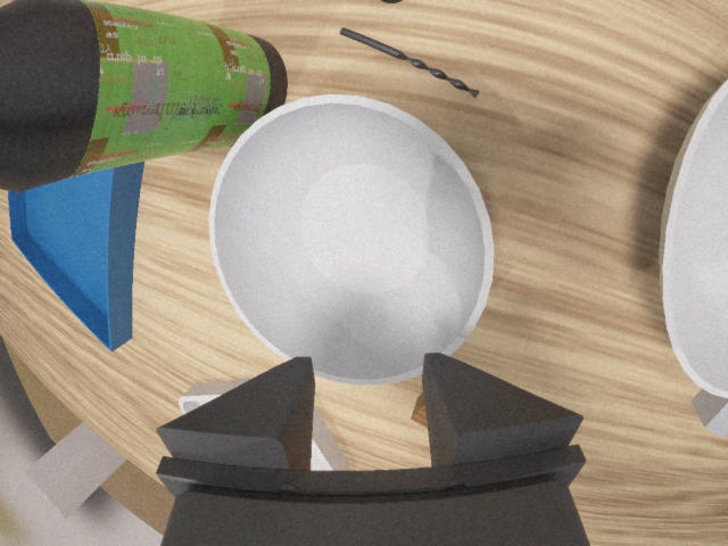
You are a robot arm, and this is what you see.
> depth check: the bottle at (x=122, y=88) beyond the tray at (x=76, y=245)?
No.
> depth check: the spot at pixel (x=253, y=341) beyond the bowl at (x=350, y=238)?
Yes.
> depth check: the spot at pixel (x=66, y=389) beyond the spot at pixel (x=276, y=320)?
Yes.
